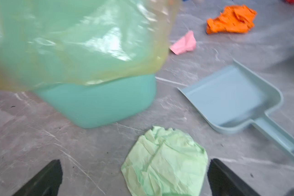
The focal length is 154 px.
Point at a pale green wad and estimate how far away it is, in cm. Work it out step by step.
Pixel: (166, 169)
Edges: (123, 163), (201, 188)
Size in the image = √((201 − 123)² + (188 − 163)²) = 82 px
True size ≈ 11.6 cm
Distance from the camera = focal length × true size ÷ size in the image = 154 × 11.6 ÷ 82 = 21.8 cm
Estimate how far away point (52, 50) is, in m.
0.127
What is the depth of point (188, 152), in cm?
22.1
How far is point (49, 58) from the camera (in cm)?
13.1
